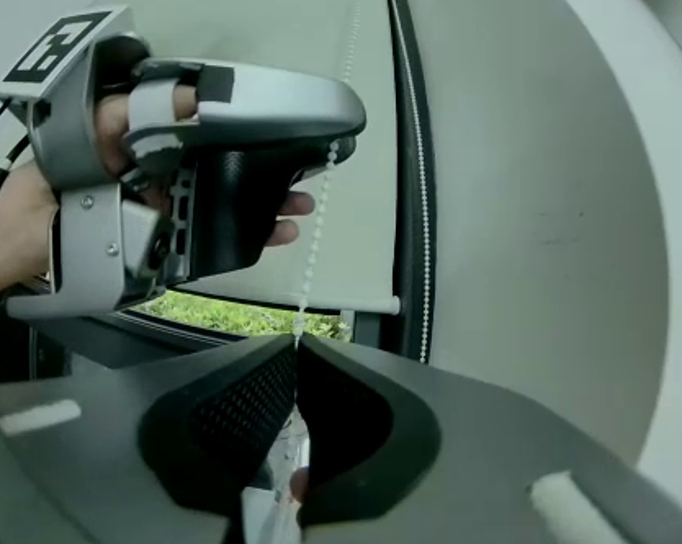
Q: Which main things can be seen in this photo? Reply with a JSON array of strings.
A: ["roller blind", "beaded chain", "hand-held gripper", "hand", "window", "green plants", "wall", "black and white square marker"]
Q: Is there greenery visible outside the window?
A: Yes, green plants can be seen outside the window.
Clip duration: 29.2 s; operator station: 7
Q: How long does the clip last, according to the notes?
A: The clip lasts 29.2 seconds.
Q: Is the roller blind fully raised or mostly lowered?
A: The roller blind is mostly lowered.
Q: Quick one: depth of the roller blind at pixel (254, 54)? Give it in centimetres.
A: 27.1
